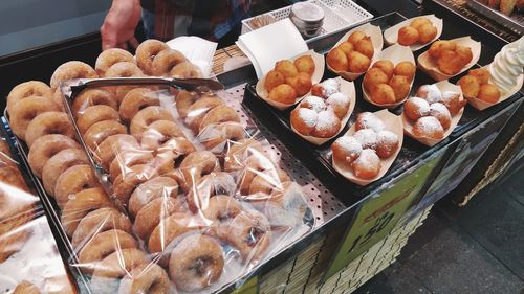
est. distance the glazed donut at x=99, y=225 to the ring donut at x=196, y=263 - 13.7 centimetres
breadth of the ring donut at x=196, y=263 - 8.1 centimetres
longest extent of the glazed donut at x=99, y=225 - 7.4 centimetres
